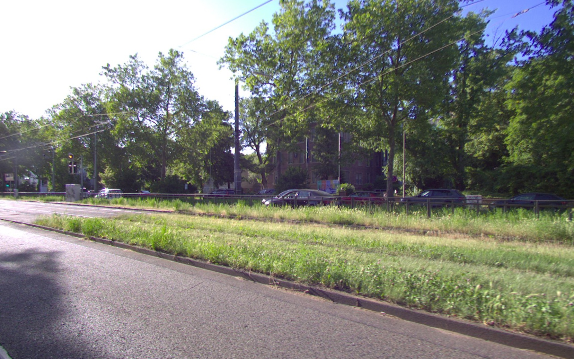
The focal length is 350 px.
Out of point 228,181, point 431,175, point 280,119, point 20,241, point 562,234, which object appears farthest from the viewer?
point 228,181

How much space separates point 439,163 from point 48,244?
38310mm

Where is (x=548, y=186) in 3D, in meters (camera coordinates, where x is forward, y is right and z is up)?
(30.30, 21.68, -0.56)

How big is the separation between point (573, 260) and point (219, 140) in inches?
2085

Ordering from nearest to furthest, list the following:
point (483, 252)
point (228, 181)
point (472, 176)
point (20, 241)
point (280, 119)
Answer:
point (483, 252)
point (20, 241)
point (280, 119)
point (472, 176)
point (228, 181)

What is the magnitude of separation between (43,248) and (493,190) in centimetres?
3725

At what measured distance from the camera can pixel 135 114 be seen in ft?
135

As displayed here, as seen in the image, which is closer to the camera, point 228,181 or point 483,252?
point 483,252

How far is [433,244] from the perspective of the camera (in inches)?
332

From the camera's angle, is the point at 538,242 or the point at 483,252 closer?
the point at 483,252

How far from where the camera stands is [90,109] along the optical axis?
153 feet

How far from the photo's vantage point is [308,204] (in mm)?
15010

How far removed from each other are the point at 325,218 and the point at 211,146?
37190 mm

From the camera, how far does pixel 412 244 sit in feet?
26.4

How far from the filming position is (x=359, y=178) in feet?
261

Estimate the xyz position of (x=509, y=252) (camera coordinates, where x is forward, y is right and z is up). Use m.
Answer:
(6.60, 4.06, -1.30)

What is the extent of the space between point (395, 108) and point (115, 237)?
2019cm

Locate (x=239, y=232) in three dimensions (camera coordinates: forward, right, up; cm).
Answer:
(1042, -147, -158)

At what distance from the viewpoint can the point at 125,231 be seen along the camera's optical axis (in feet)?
31.6

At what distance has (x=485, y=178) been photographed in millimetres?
36845

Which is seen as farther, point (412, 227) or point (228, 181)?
point (228, 181)

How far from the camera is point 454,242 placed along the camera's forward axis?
8.67m

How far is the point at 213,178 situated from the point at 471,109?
36.6 metres
